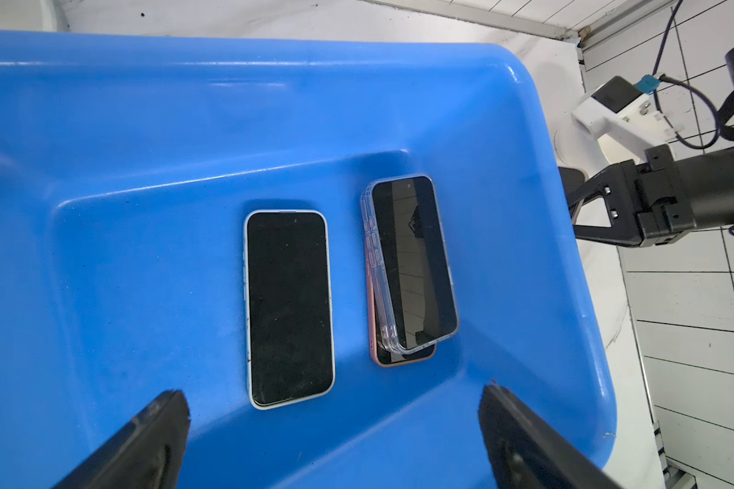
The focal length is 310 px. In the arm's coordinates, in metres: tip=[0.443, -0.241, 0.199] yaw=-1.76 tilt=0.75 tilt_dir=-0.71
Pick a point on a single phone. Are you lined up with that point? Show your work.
Single phone: at (290, 308)
Spot straight below the gripper: (230, 324)
Error right in the image ≈ 0.049 m
Error up in the image ≈ 0.010 m
Image right, in the arm's axes = (cos(yaw), sin(yaw)) = (cos(-1.76), sin(-1.76)) = (-0.188, -0.982)
Image up, in the arm's axes = (-sin(yaw), cos(yaw)) = (0.982, -0.188)
Move = error right · image right + error up · image up = 0.049 · (-0.188, -0.982) + 0.010 · (0.982, -0.188) = (0.001, -0.050) m
Goal = tip + move = (0.443, -0.241) + (0.001, -0.050) = (0.444, -0.291) m
Distance to move = √(0.001² + (-0.050)²) = 0.050 m
Lined up (within 0.02 m)? 0.050 ≥ 0.02, so no
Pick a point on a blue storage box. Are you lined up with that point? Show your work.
Blue storage box: at (202, 105)
Spot straight below the gripper: (230, 324)
Error right in the image ≈ -0.035 m
Error up in the image ≈ 0.125 m
Image right, in the arm's axes = (cos(yaw), sin(yaw)) = (cos(-1.76), sin(-1.76)) = (-0.188, -0.982)
Image up, in the arm's axes = (-sin(yaw), cos(yaw)) = (0.982, -0.188)
Move = error right · image right + error up · image up = -0.035 · (-0.188, -0.982) + 0.125 · (0.982, -0.188) = (0.129, 0.011) m
Goal = tip + move = (0.443, -0.241) + (0.129, 0.011) = (0.572, -0.230) m
Distance to move = √(0.129² + 0.011²) = 0.129 m
Lined up (within 0.02 m)? 0.129 ≥ 0.02, so no
